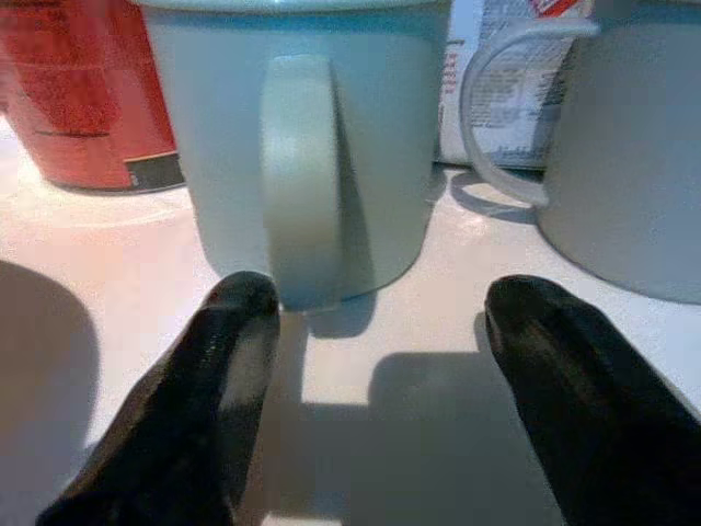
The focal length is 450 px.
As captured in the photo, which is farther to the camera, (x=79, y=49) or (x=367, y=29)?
(x=79, y=49)

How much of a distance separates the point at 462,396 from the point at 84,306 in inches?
4.39

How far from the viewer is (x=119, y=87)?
6.24 inches

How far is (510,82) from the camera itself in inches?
6.73

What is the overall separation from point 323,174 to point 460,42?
0.395 ft

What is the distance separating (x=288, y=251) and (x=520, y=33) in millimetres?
97

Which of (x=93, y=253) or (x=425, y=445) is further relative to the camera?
(x=93, y=253)

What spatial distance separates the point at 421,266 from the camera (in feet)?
0.480

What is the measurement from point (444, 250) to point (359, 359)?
5.7 cm

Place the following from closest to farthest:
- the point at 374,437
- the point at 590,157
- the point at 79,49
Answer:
1. the point at 374,437
2. the point at 590,157
3. the point at 79,49

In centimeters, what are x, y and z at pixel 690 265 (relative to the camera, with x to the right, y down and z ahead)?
(9.5, 0.2, 12.3)

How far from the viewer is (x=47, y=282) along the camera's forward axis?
0.465ft

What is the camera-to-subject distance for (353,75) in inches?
3.71

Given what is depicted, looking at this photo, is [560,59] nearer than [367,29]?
No

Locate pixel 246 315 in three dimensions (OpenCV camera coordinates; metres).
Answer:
(-0.019, 0.010, 0.082)

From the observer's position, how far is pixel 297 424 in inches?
3.93

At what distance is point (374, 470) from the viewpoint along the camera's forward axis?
91mm

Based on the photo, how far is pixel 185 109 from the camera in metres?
0.112

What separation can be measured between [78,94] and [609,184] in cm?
18.0

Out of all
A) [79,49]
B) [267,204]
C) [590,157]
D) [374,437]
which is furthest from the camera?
[79,49]

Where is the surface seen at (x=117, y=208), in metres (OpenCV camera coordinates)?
(-0.095, -0.021, 0.179)

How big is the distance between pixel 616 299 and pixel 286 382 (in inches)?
3.96

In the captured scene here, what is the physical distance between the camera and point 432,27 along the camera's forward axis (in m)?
0.101
